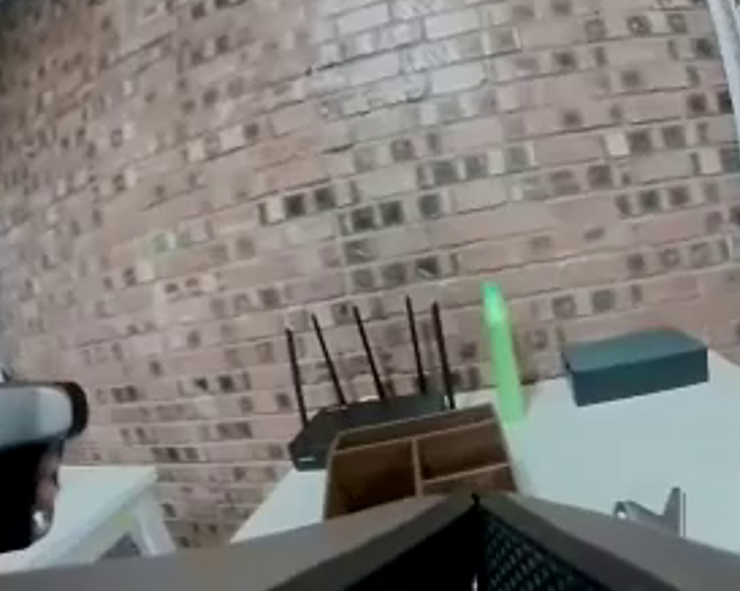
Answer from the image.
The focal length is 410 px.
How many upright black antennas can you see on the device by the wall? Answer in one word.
Five

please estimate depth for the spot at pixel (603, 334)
About 710 mm.

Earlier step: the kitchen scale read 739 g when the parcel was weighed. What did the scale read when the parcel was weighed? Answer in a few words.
It read 739 g.

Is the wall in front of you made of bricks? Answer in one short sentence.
Yes, the wall is made of bricks.

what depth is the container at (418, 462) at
About 403 mm.

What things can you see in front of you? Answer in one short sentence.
I can see a brick wall, a black router with antennas, a brown divided box, a bright green upright object, a dark box and white tabletops.

